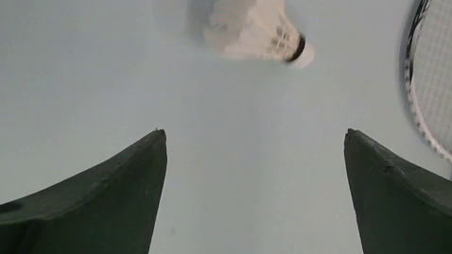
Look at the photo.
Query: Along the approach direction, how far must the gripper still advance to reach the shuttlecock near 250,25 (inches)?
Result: 4.2
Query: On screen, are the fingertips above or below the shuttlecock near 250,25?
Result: below
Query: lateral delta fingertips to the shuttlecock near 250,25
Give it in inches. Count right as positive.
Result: -0.2
